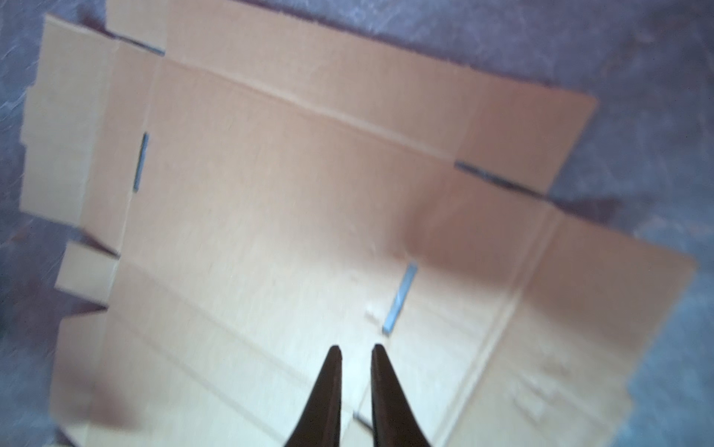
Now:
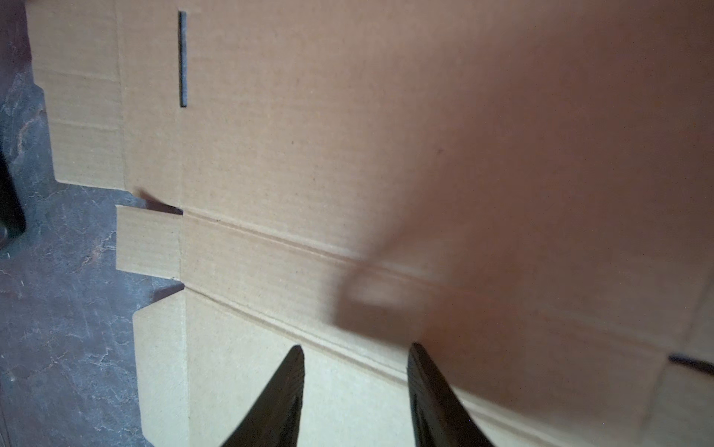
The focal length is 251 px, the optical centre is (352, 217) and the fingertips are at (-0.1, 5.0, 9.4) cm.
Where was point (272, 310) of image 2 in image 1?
[167, 342]
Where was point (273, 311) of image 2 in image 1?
[167, 343]
